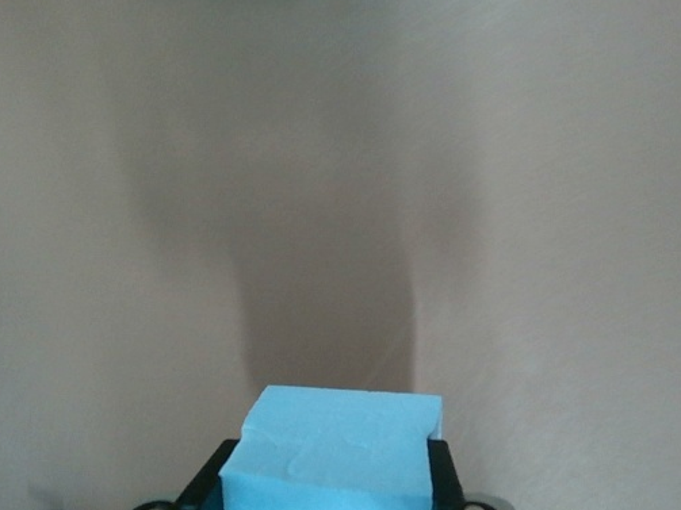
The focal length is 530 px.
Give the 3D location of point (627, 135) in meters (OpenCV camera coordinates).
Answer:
(0.109, -0.045, 0.196)

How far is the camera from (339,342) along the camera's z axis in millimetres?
226

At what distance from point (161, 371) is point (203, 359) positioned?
0.022 metres

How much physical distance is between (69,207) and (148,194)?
39 mm

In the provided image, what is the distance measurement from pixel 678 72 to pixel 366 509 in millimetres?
188

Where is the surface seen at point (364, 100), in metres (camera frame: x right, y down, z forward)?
(0.010, -0.060, 0.210)

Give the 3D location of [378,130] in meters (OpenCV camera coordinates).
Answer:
(0.015, -0.049, 0.211)

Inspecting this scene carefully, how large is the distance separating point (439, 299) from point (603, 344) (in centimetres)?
6.9

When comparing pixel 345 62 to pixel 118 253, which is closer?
pixel 345 62

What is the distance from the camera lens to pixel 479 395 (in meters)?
0.219

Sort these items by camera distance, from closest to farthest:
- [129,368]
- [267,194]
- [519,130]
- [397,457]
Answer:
[397,457]
[519,130]
[267,194]
[129,368]

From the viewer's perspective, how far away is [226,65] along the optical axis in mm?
219

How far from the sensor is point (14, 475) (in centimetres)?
26.5

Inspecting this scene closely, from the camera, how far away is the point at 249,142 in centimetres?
22.2

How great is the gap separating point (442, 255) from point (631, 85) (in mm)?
94

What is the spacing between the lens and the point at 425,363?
0.221 meters

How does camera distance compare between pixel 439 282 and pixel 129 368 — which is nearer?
pixel 439 282

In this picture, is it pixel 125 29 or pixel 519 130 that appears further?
pixel 125 29

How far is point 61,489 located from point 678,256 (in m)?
0.303

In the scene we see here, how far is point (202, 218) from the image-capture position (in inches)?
9.05

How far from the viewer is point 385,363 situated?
22.4cm

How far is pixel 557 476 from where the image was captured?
8.54 inches

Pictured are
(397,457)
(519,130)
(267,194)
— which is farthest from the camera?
(267,194)
